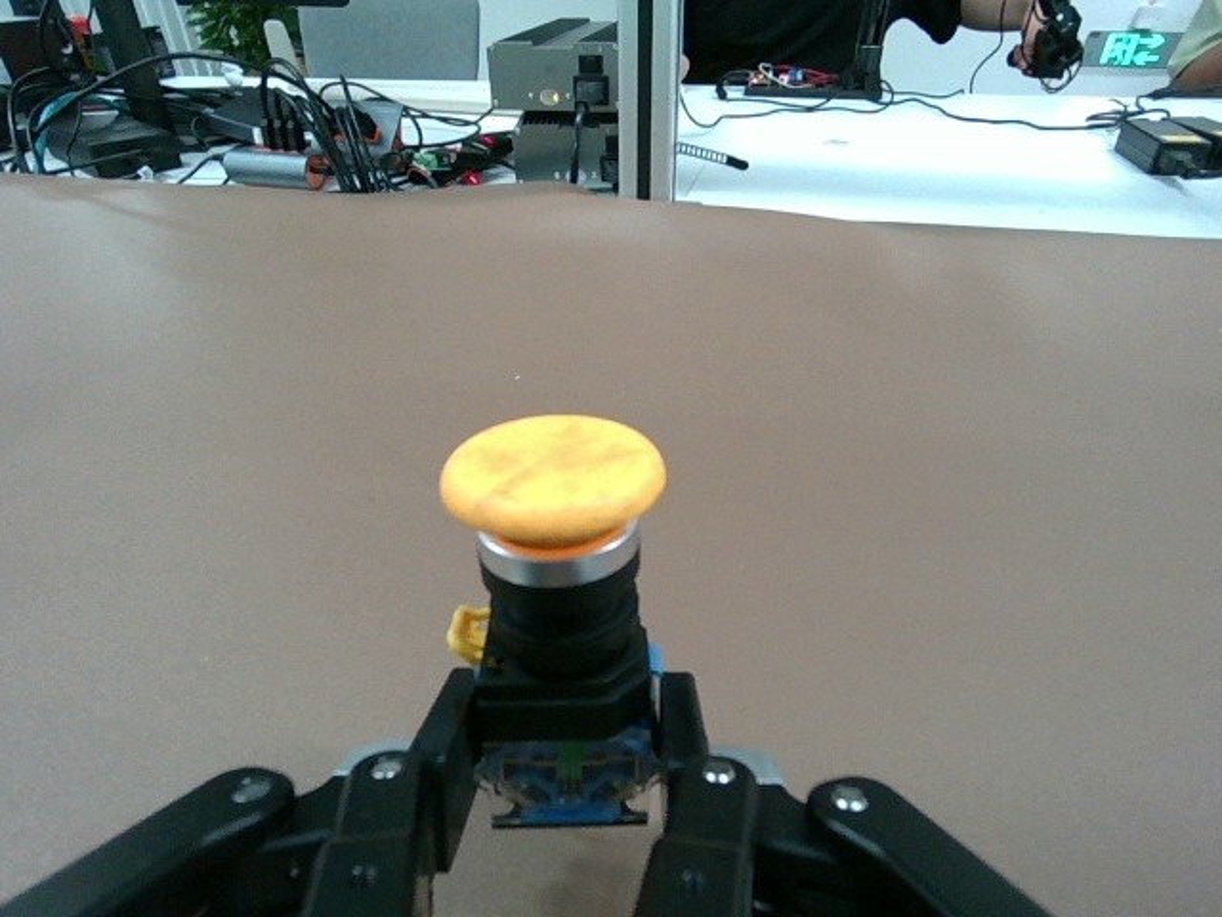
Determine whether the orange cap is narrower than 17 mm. No
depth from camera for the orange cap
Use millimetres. The orange cap lies at roughly 130 mm from the camera.
